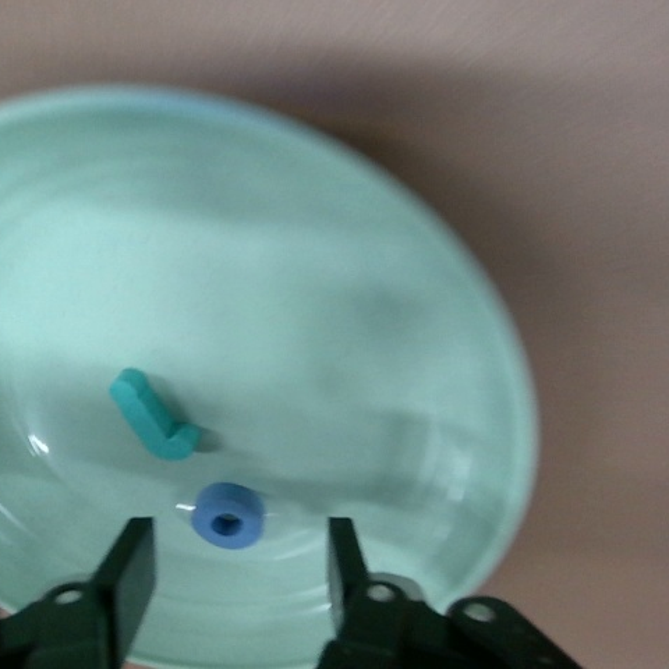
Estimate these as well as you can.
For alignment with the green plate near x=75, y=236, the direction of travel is left.
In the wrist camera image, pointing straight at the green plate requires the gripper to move up.
